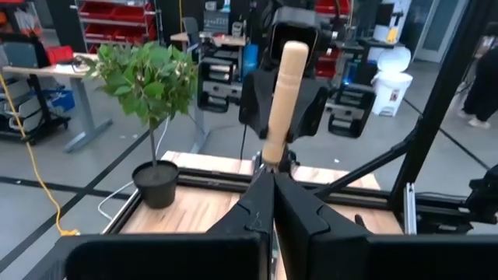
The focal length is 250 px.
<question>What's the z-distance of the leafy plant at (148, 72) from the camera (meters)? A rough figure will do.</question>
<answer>I'd estimate 0.51 m.</answer>
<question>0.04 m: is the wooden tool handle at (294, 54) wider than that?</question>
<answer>Nope</answer>
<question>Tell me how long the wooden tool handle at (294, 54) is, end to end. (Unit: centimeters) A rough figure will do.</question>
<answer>Around 9 cm long.</answer>
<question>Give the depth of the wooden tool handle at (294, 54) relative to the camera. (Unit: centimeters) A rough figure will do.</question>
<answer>16 cm, roughly.</answer>
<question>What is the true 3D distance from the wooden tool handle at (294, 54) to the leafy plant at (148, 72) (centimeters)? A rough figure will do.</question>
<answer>Best guess: 43 cm.</answer>
